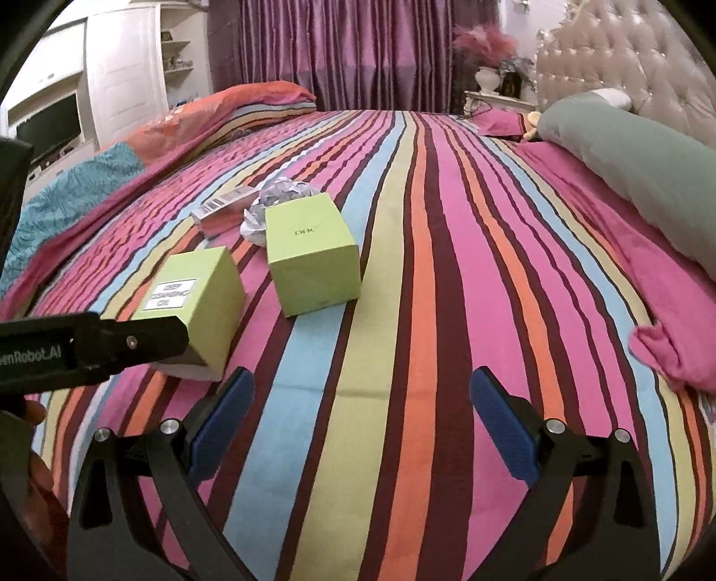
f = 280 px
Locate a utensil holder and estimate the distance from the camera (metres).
I don't see the utensil holder anywhere in the frame.
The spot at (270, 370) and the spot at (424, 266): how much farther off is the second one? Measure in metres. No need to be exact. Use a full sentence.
Subtracting the depth of the spot at (270, 370) from that of the spot at (424, 266) gives 0.07 meters.
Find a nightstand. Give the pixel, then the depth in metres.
(497, 98), 1.10 meters
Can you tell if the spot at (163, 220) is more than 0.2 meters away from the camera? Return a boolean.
True
